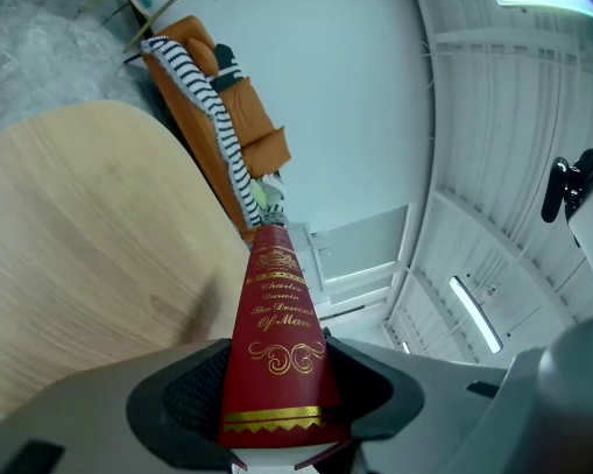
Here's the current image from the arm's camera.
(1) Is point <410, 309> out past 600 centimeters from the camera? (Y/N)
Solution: N
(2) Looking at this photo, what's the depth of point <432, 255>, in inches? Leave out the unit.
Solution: 111.9
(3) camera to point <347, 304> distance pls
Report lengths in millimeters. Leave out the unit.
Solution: 4175
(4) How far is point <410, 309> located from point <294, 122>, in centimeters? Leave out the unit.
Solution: 473.3
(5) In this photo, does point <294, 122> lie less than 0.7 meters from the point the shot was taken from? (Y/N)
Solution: N
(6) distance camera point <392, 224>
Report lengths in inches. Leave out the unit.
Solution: 108.8
